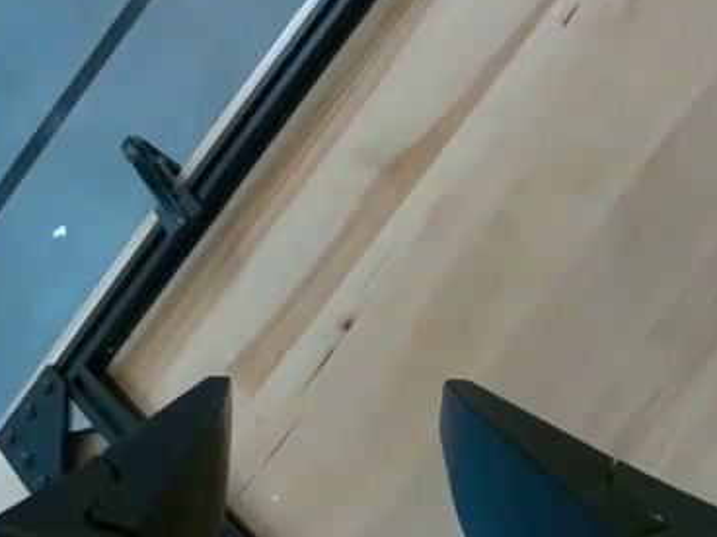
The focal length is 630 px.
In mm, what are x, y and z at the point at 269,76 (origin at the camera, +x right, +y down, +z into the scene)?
(-55, -117, 390)

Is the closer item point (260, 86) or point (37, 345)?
point (260, 86)

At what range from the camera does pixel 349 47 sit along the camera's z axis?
0.39 m

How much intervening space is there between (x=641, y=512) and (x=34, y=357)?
1.69m

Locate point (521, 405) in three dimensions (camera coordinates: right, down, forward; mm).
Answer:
(75, 64, 300)

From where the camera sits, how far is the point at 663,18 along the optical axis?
33.4cm

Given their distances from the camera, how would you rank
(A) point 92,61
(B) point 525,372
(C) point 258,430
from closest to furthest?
(B) point 525,372, (C) point 258,430, (A) point 92,61

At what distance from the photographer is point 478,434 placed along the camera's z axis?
0.09 m

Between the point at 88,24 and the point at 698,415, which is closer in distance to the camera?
the point at 698,415

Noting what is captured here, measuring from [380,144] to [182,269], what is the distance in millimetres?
142

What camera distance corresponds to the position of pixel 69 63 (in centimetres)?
177.6

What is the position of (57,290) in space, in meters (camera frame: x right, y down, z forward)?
(-0.772, 0.057, 1.544)

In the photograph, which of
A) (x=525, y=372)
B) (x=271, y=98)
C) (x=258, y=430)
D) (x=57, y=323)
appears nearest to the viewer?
(x=525, y=372)

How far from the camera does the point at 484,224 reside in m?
0.33

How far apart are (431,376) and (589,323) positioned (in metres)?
0.08

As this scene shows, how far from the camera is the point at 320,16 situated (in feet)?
1.28

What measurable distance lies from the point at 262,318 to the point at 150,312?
0.260ft

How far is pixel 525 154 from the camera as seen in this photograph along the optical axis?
0.34m

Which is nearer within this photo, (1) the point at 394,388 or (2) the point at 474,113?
(1) the point at 394,388

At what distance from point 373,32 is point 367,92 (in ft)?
0.13

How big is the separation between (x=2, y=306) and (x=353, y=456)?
5.222 feet

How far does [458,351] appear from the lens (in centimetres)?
31.6

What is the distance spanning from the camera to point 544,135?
0.34 meters
